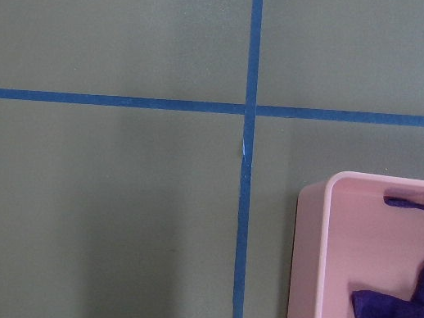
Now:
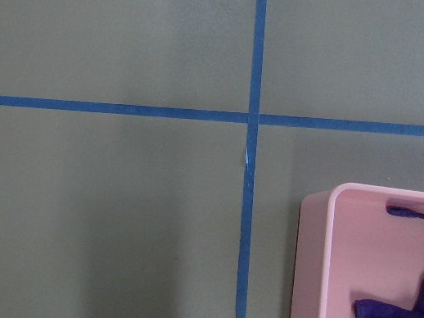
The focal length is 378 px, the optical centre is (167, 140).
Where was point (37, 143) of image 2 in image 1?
[33, 136]
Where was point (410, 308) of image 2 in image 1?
[408, 299]
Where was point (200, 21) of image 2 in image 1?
[196, 12]
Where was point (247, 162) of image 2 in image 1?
[244, 154]
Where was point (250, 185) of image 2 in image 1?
[247, 177]
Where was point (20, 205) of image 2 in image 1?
[17, 198]
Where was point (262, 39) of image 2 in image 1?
[259, 30]
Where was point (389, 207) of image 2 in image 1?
[386, 198]
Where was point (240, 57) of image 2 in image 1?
[237, 48]
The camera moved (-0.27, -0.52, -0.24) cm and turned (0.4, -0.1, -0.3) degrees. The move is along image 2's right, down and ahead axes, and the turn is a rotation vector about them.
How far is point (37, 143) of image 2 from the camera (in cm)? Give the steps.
Match in image 1: (33, 136)
Lens distortion: small
With the camera's turn undone = (33, 136) rotated by (-0.4, 0.1, 0.3) degrees = (34, 138)
Disparity in y = 138 - 143 = -5 px, too small to triangulate
Depth ≈ 38.0 cm
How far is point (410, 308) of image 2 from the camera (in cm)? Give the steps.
Match in image 1: (408, 299)
Lens distortion: small
With the camera's turn undone = (408, 299) rotated by (-0.4, 0.1, 0.3) degrees = (409, 304)
Disparity in y = 304 - 308 = -4 px, too small to triangulate
Depth ≈ 33.4 cm
